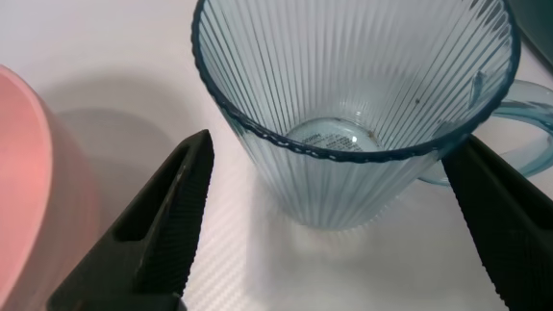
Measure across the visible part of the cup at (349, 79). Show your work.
True size ≈ 8.4 cm
Opposite edges: (229, 122), (512, 21)
Apparent size = √((512 - 229)² + (122 - 21)²) = 300 px
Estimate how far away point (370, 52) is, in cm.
14.0
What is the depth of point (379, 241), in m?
0.167
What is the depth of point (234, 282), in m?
0.160
